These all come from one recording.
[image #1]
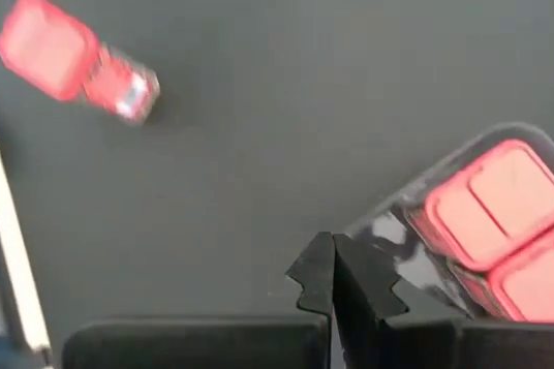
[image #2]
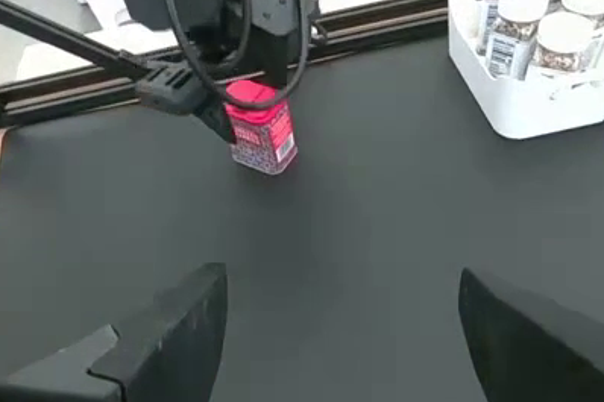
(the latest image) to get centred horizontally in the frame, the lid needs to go left.
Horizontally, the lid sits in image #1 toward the right.
